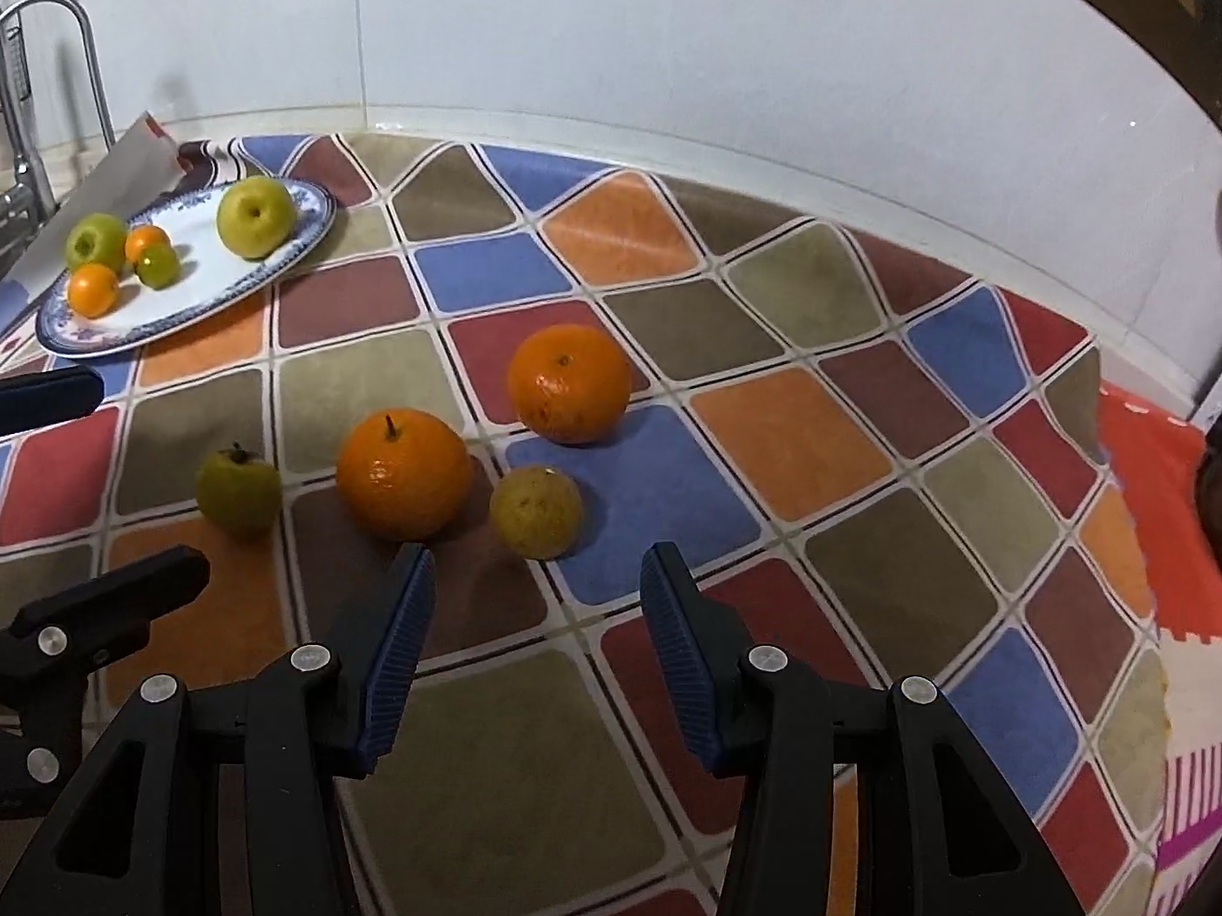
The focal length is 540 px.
> Work out how far the blue-rimmed white plate @ (x=287, y=252) is from the camera's viewpoint. I need it in cm. Number only.
27.0
> Length of the straight line joining the yellow-green apple @ (x=256, y=217) and the small dull-yellow fruit @ (x=535, y=513) in cm? Number only.
23.7
> Give me the width of the small dull-yellow fruit @ (x=535, y=513), please. I need it in cm. Number only.
2.8
> Can you tell how far the green apple @ (x=95, y=241) is from the camera in cm? Number only.
24.7
> i need the depth for the yellow-green apple @ (x=256, y=217)
I need it in cm. Number only.
25.9
